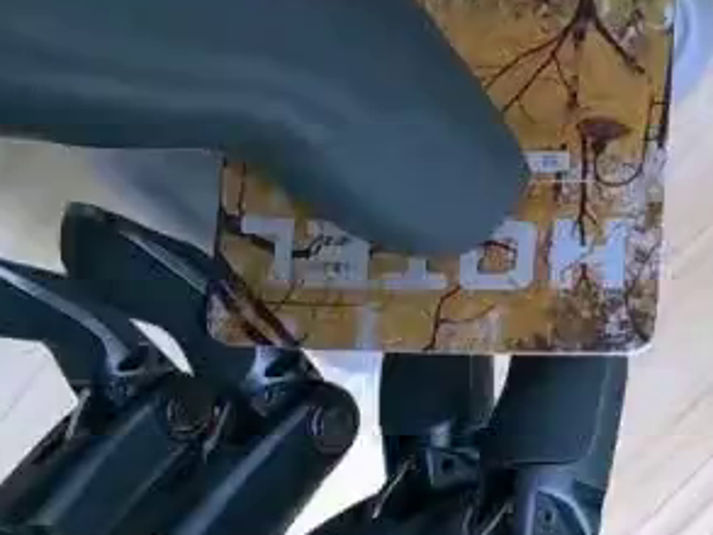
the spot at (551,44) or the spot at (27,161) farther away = the spot at (27,161)
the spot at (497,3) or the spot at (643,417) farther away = the spot at (643,417)
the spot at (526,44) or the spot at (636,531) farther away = the spot at (636,531)
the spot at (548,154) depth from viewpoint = 0.118 meters
